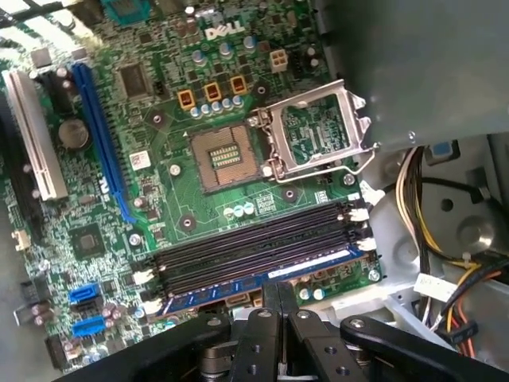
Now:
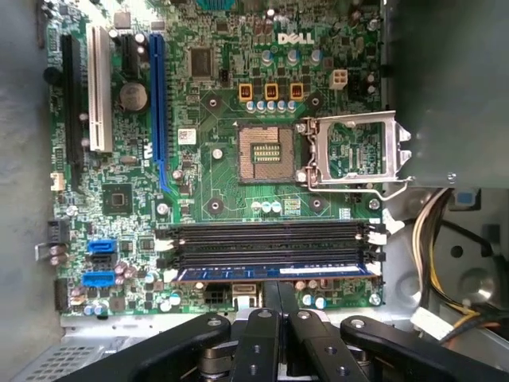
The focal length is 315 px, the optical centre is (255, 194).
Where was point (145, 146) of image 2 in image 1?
[101, 181]
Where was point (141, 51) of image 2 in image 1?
[67, 85]
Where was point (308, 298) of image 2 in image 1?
[305, 291]
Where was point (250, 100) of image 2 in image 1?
[194, 106]
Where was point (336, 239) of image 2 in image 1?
[318, 225]
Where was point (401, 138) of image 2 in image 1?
[356, 106]
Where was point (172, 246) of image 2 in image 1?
[152, 275]
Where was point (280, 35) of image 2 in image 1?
[207, 31]
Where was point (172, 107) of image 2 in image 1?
[116, 134]
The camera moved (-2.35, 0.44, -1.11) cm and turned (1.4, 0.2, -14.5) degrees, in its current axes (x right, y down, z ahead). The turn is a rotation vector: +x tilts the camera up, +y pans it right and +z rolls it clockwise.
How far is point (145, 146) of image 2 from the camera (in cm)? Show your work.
Match in image 1: (101, 181)
Lens distortion: small
With the camera's turn undone = (101, 181) rotated by (-1.4, -0.2, 14.5) degrees = (107, 150)
Parallax in x = 107 - 145 = -38 px
Pixels from centre = 107 - 255 = -148 px
Depth = (focal length · move right - pixels from centre · move ahead) / parallax = (315 · (-2.35) - (-148) · (-1.11)) / (-38) = (-740.25 - 164.28) / (-38) = -904.53 / (-38) = 23.8 cm
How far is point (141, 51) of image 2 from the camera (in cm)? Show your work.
Match in image 1: (67, 85)
Lens distortion: small
With the camera's turn undone = (67, 85) rotated by (-1.4, -0.2, 14.5) degrees = (99, 50)
Parallax in x = 99 - 141 = -42 px
Pixels from centre = 99 - 255 = -156 px
Depth = (focal length · move right - pixels from centre · move ahead) / parallax = (315 · (-2.35) - (-156) · (-1.11)) / (-42) = (-740.25 - 173.16) / (-42) = -913.41 / (-42) = 21.7 cm
